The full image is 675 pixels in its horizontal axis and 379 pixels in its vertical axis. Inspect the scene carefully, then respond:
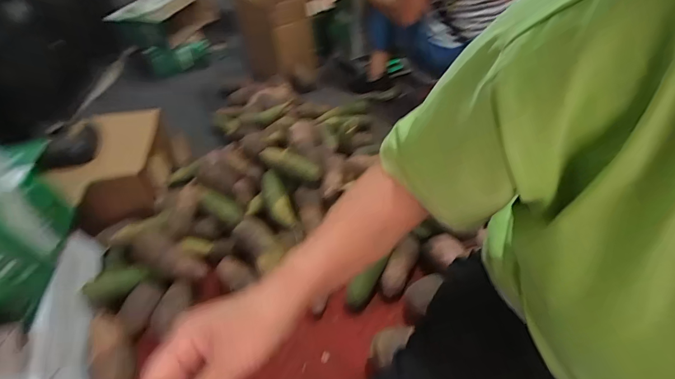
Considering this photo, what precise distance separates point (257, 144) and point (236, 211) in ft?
0.674

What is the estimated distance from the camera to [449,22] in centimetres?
104.1

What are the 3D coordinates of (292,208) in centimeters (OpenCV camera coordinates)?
(-10.9, 4.7, 84.2)

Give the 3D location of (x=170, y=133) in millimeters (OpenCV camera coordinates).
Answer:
(-569, -192, 1186)

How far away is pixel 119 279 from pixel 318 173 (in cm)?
50.8

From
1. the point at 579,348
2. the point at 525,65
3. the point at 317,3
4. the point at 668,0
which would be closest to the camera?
the point at 668,0

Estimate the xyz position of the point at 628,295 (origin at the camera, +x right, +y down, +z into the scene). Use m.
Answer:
(0.158, 0.058, 0.189)

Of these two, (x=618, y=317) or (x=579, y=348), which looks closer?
(x=618, y=317)

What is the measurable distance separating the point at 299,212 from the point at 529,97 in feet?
2.250

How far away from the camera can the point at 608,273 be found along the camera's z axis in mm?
193

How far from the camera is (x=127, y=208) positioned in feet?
3.117

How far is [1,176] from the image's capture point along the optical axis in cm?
63.1

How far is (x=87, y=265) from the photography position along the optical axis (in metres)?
0.807

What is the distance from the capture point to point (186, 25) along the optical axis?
1873mm

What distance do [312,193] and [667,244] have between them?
71.0cm

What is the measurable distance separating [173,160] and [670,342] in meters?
1.311

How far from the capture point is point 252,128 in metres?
1.228

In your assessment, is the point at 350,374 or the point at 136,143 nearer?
the point at 350,374

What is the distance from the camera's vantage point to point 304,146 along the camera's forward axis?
3.018ft

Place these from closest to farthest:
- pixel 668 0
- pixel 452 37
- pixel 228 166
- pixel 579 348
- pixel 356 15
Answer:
pixel 668 0 < pixel 579 348 < pixel 228 166 < pixel 452 37 < pixel 356 15

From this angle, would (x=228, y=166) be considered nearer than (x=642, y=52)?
No

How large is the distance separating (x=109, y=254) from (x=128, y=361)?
0.287m

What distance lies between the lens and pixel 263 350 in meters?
0.263
